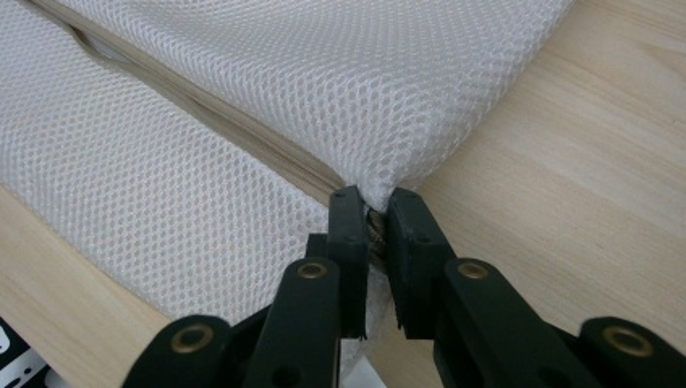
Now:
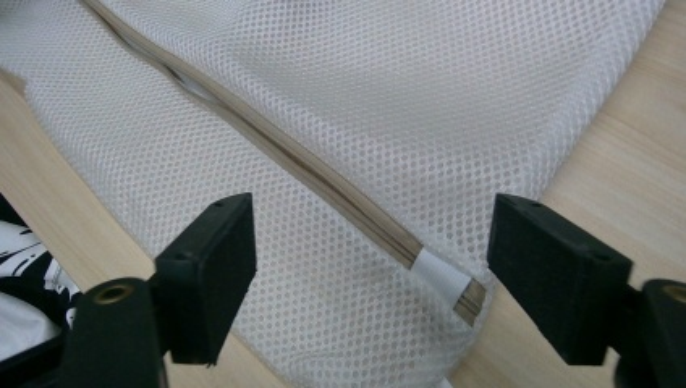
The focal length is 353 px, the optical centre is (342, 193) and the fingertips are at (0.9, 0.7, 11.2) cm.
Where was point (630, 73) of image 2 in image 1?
[584, 9]
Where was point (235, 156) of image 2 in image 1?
[150, 115]
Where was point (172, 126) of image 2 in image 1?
[79, 91]
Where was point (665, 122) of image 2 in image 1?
[624, 62]
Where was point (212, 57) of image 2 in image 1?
[114, 10]
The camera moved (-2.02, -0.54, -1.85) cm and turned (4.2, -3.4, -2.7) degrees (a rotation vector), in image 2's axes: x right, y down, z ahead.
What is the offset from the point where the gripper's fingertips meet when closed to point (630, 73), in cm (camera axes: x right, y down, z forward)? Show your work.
Match in image 1: (584, 9)
Lens distortion: small
Corrected for the turn = (584, 9) rotated by (-4.2, 3.4, 2.7) degrees = (615, 46)
Shift in y = 46 - 73 = -27 px
Pixels from centre = 46 - 193 = -147 px
Depth = (focal length * move down - pixels from centre * move ahead) / shift = (353 * (-0.54) - (-147) * (-1.85)) / (-27) = (-190.62 - 271.95) / (-27) = -462.57 / (-27) = 17.1 cm
Right of the camera ≈ 14.1 cm
Down from the camera ≈ -5.9 cm
From the fingertips = (right, down, depth) - fingertips = (14.1, -5.9, 17.1) - (0.9, 0.7, 11.2) = (13.2, -6.6, 5.9) cm
If I closed now, would that point be between the fingertips? no
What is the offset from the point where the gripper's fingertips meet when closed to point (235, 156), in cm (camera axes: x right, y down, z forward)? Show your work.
Match in image 1: (150, 115)
Lens distortion: small
Corrected for the turn = (150, 115) rotated by (-4.2, 3.4, 2.7) degrees = (182, 136)
Shift in x = 182 - 235 = -53 px
Pixels from centre = 182 - 342 = -160 px
Depth = (focal length * move right - pixels from centre * move ahead) / shift = (353 * (-2.02) - (-160) * (-1.85)) / (-53) = (-713.06 - 296) / (-53) = -1009.06 / (-53) = 19.0 cm
Right of the camera = (x - centre x) * depth / focal length = (235 - 342) * 19.0 / 353 = -5.8 cm
Down from the camera = (y - centre y) * depth / focal length = (156 - 193) * 19.0 / 353 = -2.0 cm
From the fingertips = (right, down, depth) - fingertips = (-5.8, -2.0, 19.0) - (0.9, 0.7, 11.2) = (-6.7, -2.7, 7.8) cm
If I closed now, would that point be between the fingertips? no
